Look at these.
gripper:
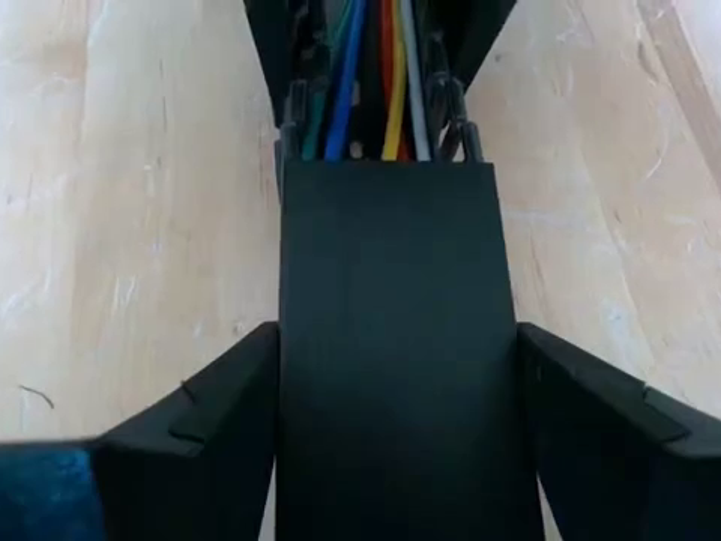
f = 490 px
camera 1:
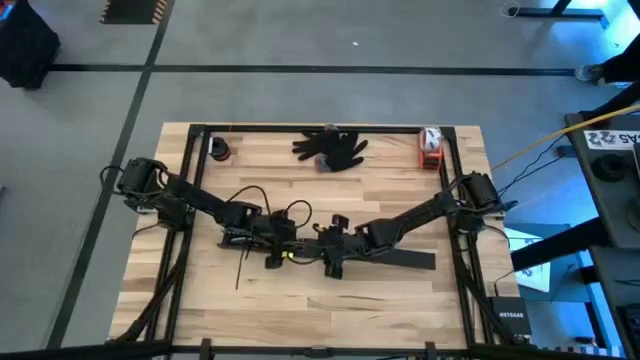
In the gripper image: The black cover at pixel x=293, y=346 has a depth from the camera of 9 centimeters.
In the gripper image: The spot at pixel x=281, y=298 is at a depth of 10 centimeters.
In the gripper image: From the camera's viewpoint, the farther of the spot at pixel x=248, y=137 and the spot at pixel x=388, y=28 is the spot at pixel x=248, y=137.
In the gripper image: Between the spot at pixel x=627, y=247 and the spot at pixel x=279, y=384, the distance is 13 centimeters.
